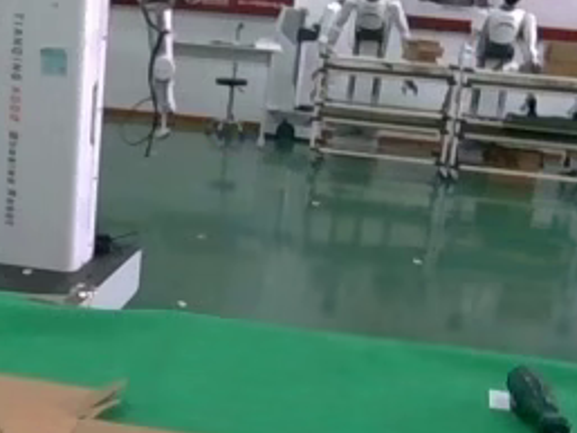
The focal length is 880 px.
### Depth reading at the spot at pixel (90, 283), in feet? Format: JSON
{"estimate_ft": 8.3}

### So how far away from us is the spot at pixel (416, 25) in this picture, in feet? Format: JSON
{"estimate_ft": 21.6}

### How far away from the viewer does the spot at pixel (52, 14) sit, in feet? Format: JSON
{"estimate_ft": 7.9}

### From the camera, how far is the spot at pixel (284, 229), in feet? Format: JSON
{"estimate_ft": 14.7}

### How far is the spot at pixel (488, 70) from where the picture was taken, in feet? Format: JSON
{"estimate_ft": 19.5}

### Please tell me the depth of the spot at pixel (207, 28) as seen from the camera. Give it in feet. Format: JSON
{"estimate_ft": 21.9}

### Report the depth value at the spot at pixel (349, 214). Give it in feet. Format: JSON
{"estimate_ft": 16.1}

